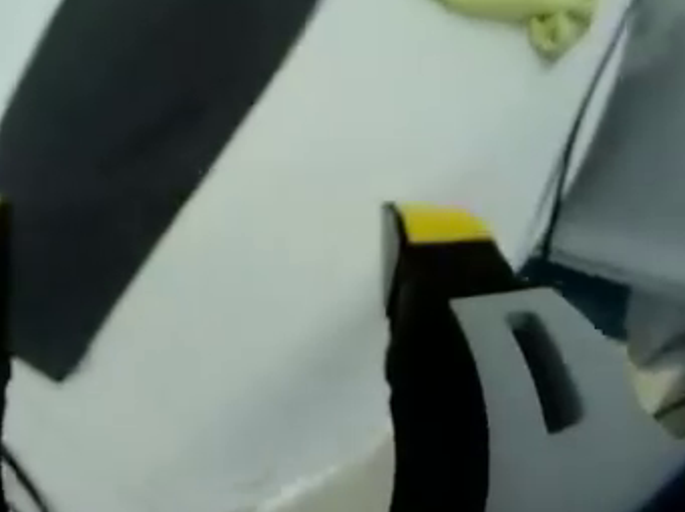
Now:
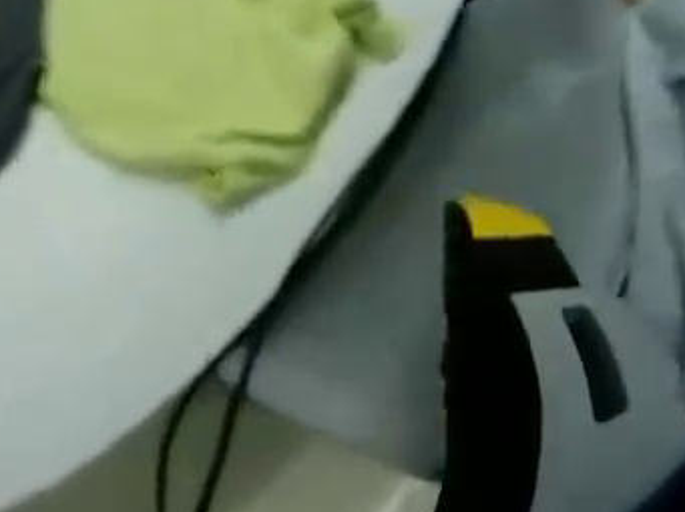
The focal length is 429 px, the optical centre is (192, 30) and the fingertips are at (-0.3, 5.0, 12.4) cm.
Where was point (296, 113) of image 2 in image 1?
out of view
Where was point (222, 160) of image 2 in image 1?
[554, 5]
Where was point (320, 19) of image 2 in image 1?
out of view
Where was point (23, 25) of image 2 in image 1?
out of view
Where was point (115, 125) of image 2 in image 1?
out of view
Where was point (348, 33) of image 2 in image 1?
out of view
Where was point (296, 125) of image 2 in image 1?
out of view
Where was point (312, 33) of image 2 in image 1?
out of view
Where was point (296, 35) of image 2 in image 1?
out of view
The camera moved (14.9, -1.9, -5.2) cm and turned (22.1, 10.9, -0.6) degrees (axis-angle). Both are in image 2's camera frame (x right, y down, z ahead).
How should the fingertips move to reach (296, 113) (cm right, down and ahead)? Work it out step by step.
In image 1: out of view, so can't triangulate
Estimated depth ≈ 29.3 cm
Right of the camera ≈ 7.4 cm
Down from the camera ≈ 5.9 cm
Offset = (right, down, depth) - fingertips = (7.4, 5.9, 29.3) - (-0.3, 5.0, 12.4) = (7.7, 0.9, 16.9) cm
Between the fingers? no
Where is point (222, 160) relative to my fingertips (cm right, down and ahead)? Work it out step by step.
In image 1: (554, 5)
Lens distortion: too large to triangulate
Estimated depth ≈ 26.7 cm
Right of the camera ≈ 1.9 cm
Down from the camera ≈ 8.4 cm
Offset = (right, down, depth) - fingertips = (1.9, 8.4, 26.7) - (-0.3, 5.0, 12.4) = (2.2, 3.4, 14.3) cm
Between the fingers? no
